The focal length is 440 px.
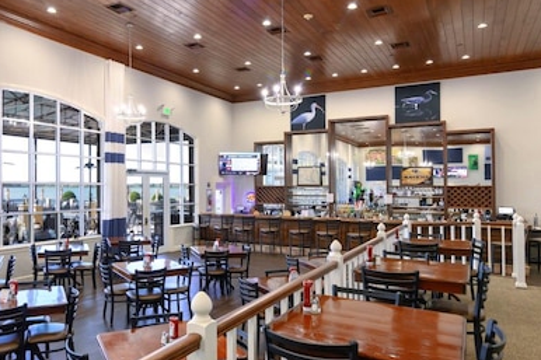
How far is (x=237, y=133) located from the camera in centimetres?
1434

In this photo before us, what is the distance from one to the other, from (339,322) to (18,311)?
265 centimetres

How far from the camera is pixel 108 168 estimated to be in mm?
9638

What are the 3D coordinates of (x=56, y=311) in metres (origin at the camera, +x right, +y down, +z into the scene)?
(-1.97, 1.21, 3.74)

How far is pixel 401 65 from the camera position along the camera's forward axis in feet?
37.6

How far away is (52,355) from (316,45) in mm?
7869

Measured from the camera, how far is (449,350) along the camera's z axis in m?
2.24

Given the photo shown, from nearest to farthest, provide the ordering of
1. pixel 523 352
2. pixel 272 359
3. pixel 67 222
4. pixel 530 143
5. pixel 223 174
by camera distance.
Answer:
pixel 272 359 < pixel 523 352 < pixel 67 222 < pixel 530 143 < pixel 223 174

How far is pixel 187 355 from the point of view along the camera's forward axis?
1685 millimetres

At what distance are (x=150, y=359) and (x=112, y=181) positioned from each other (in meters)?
8.84

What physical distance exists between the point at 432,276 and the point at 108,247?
229 inches

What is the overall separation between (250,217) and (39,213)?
5.57 metres

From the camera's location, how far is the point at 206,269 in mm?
6687

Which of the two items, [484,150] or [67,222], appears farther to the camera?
[484,150]

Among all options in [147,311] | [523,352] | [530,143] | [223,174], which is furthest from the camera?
[223,174]

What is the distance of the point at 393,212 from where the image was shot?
12.0 m

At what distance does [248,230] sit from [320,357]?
1010 cm

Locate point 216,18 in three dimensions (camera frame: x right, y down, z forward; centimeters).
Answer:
(-100, -285, 805)

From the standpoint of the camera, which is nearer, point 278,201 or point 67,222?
point 67,222

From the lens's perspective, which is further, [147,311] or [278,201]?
[278,201]

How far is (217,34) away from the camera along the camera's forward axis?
8834 millimetres

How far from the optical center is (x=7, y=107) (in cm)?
787

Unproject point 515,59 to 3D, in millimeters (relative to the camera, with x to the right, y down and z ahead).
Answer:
(5568, -2724, 11164)
